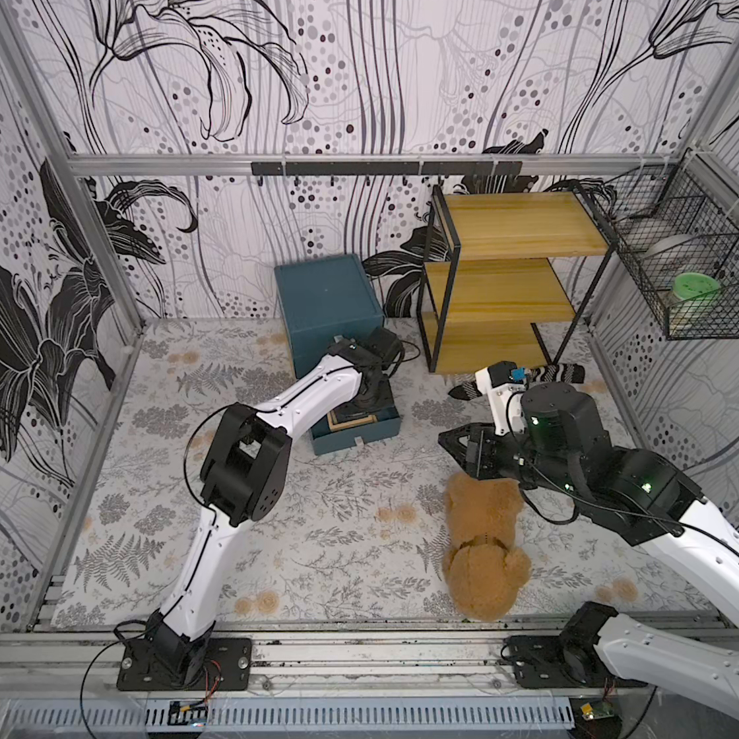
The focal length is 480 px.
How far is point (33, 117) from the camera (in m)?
0.842
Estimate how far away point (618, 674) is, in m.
0.622
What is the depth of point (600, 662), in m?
0.633
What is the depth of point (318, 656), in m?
0.765
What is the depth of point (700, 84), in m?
0.853
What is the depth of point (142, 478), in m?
0.962
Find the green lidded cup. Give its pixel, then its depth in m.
(688, 286), 0.809 m
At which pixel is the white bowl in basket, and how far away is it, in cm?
(683, 253), 80.5 cm
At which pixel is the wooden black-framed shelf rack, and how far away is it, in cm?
(480, 301), 101.6 cm
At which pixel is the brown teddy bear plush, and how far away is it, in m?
(485, 567), 0.756 m
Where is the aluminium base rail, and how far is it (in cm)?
(22, 661), 77.2 cm
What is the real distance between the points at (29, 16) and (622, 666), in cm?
126.9
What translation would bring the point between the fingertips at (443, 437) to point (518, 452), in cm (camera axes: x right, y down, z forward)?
6.3, -0.1, -12.3
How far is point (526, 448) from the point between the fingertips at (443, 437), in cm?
14.5
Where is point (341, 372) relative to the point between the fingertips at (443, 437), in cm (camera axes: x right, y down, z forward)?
-14.5, -9.3, 0.6
